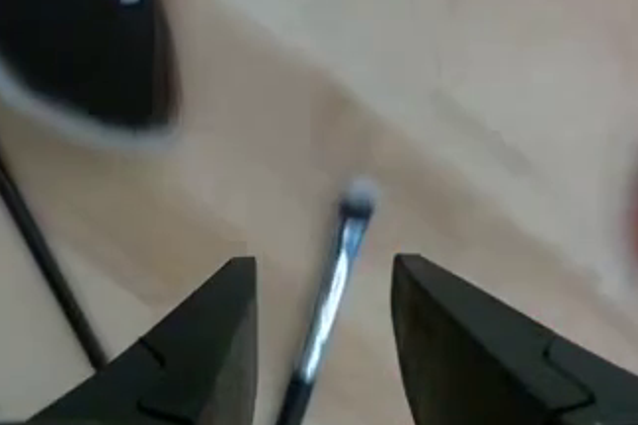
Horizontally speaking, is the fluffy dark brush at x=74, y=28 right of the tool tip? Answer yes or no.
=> No.
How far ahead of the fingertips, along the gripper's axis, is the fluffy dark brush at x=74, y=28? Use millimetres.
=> 74 millimetres.
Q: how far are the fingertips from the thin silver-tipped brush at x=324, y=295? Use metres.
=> 0.075 metres.
